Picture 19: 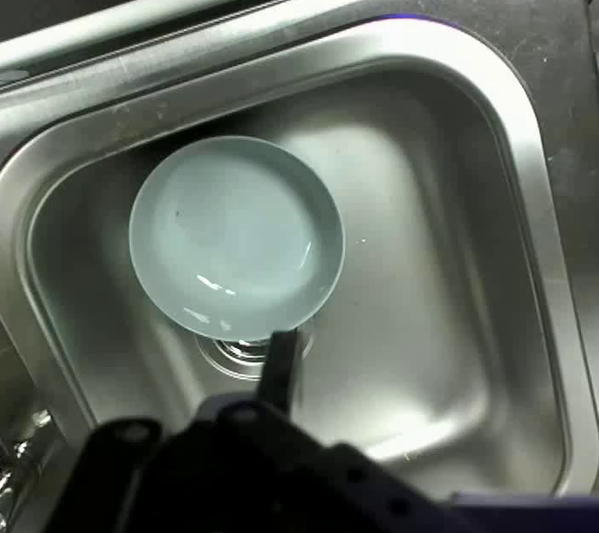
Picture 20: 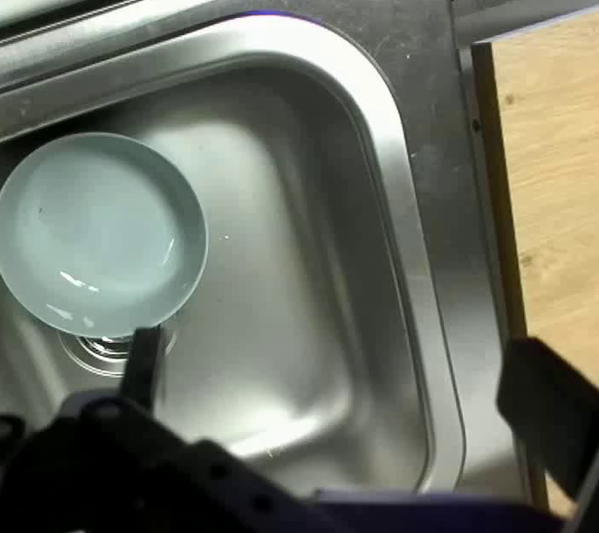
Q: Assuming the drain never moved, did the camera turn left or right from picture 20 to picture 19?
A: left
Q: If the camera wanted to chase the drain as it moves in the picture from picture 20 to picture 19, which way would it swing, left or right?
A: right
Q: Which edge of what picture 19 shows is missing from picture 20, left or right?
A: left
